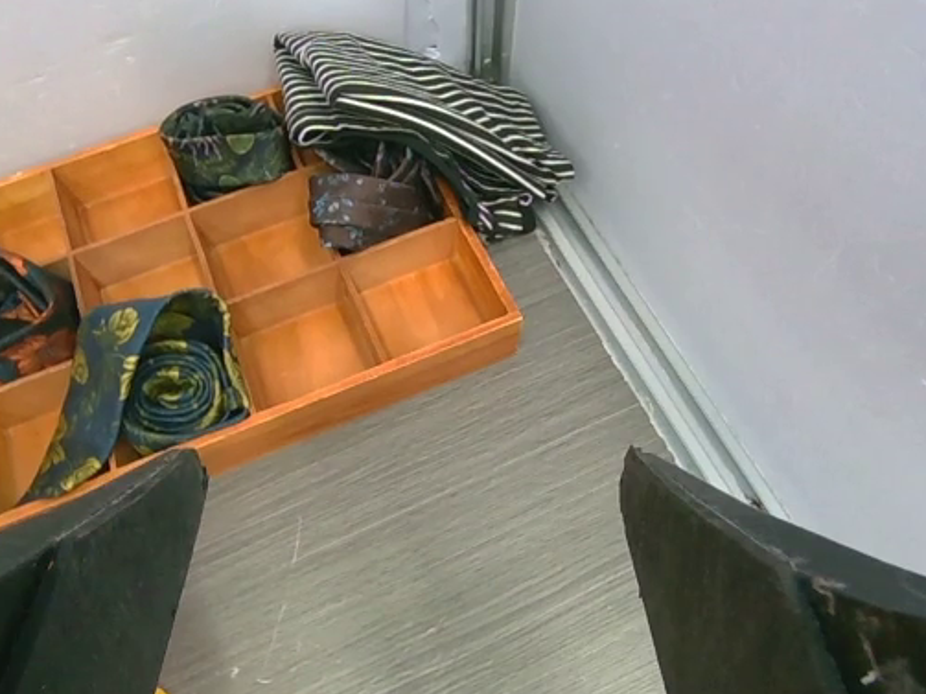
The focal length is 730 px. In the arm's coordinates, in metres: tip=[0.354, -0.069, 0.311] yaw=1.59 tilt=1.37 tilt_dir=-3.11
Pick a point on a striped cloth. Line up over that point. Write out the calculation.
Striped cloth: at (413, 105)
Where the gripper would land: (443, 660)
Offset right in the image ≈ -0.013 m
Offset up in the image ≈ 0.322 m
Image right, in the arm's axes = (cos(yaw), sin(yaw)) = (cos(1.59), sin(1.59)) = (-0.019, 1.000)
Image up, in the arm's axes = (-sin(yaw), cos(yaw)) = (-1.000, -0.019)
Move = offset right * image right + offset up * image up = -0.013 * (-0.019, 1.000) + 0.322 * (-1.000, -0.019) = (-0.322, -0.019) m
Target = tip + move = (0.354, -0.069) + (-0.322, -0.019) = (0.032, -0.088) m
Length of the move = sqrt((-0.322)^2 + (-0.019)^2) = 0.323 m
Lined up already (within 0.02 m)? 0.323 >= 0.02, so no
